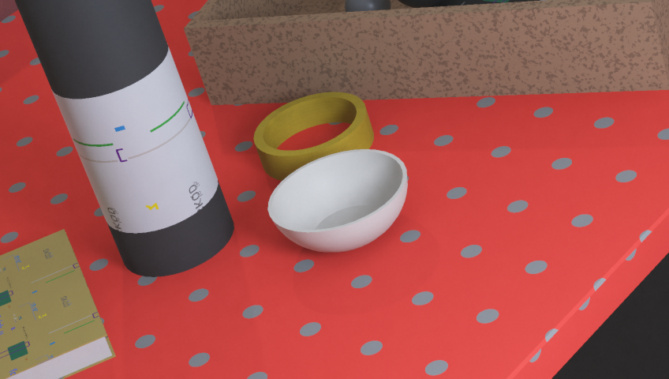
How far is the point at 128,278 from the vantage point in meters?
1.34

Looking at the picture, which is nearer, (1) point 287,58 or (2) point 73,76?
(2) point 73,76

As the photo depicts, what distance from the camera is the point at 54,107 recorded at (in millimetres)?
1618

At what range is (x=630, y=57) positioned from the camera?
4.420ft

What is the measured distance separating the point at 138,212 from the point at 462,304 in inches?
10.03

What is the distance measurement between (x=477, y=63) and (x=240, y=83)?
21.7 cm

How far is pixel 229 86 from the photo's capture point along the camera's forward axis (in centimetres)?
151.7

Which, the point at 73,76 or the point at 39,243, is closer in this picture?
the point at 73,76

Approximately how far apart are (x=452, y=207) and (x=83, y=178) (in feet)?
1.15

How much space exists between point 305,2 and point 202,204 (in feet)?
1.26

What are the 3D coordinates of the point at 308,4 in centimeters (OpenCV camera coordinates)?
(-2.4, -16.8, 164.4)

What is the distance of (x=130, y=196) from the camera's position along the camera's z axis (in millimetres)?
1293

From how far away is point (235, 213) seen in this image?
1.38 m

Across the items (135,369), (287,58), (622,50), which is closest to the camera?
(135,369)

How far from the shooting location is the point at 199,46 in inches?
59.20

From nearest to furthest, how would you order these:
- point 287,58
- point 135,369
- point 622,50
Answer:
1. point 135,369
2. point 622,50
3. point 287,58

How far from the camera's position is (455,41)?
4.594 ft

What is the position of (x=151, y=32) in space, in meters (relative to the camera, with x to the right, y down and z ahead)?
(-0.126, -0.108, 1.256)

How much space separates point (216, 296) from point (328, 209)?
0.358ft

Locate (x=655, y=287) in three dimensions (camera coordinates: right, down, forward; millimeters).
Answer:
(399, 121, 2253)

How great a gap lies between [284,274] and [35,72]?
1.648 ft

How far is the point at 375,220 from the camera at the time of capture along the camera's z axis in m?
1.25
